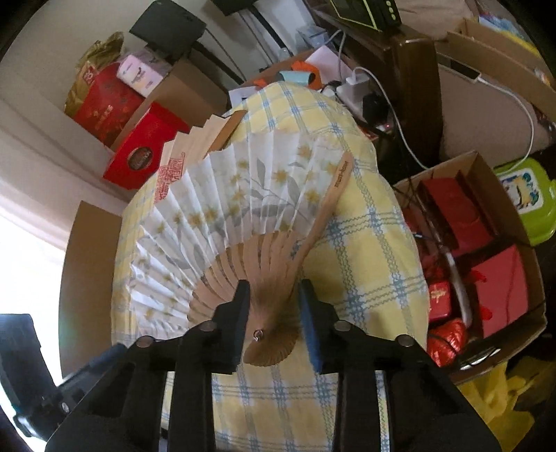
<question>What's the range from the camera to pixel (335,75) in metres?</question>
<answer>0.454 m.</answer>
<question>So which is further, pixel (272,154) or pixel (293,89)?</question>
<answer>Pixel (293,89).</answer>
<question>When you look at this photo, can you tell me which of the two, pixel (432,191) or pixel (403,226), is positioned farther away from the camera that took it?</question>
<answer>Pixel (432,191).</answer>
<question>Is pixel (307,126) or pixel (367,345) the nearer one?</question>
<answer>Pixel (367,345).</answer>
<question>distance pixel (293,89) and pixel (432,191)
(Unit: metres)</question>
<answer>0.268 m.</answer>
